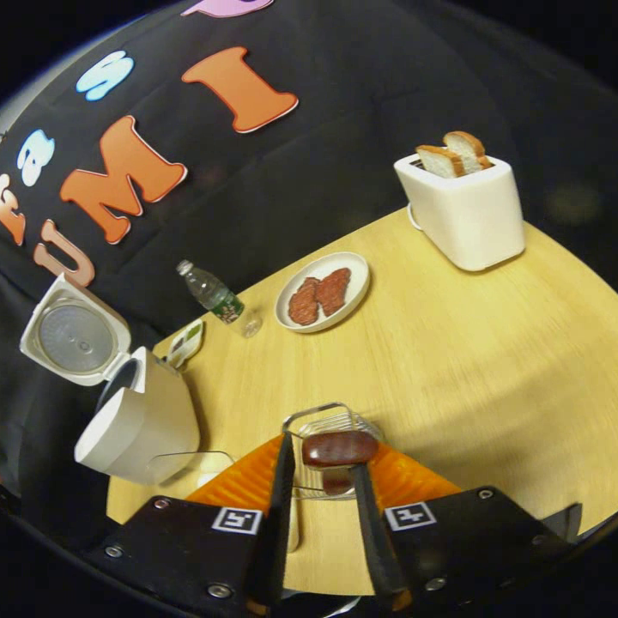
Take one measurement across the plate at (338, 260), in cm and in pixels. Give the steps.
Real size ≈ 21.2 cm
Edge pixels: (279, 322), (367, 264)
Size in the image = sqrt((367 - 279)^2 + (322 - 264)^2) = 105 px
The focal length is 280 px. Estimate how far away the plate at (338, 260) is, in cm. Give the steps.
Distance = focal length * real size / size in the image = 280 * 21.2 / 105 = 56.5 cm
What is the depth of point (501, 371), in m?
0.245
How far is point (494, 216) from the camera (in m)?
0.273
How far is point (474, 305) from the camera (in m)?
0.326
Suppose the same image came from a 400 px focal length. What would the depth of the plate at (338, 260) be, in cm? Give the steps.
Distance = focal length * real size / size in the image = 400 * 21.2 / 105 = 80.8 cm
